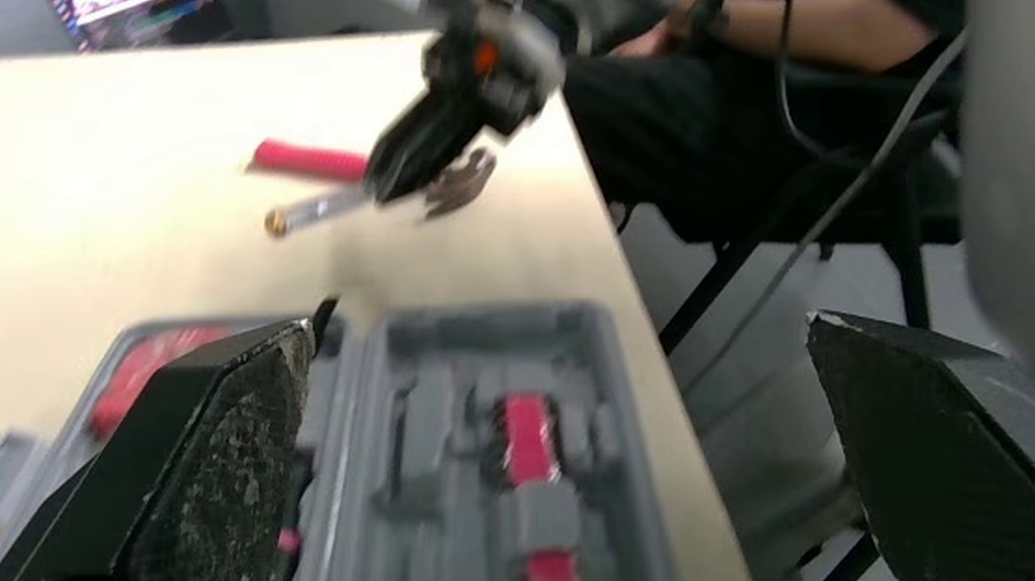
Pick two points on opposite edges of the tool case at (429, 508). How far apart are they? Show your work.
Real size ≈ 12.8 cm
Opposite edges: (302, 508), (656, 508)
Size in pixels = 656 - 302 = 354 px
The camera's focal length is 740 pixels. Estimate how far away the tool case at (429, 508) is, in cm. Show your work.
Depth = focal length * real size / size in pixels = 740 * 12.8 / 354 = 26.8 cm
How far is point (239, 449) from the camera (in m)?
0.08
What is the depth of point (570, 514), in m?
0.26
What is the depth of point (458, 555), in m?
0.26
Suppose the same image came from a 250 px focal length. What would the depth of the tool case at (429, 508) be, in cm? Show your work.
Depth = focal length * real size / size in pixels = 250 * 12.8 / 354 = 9.0 cm
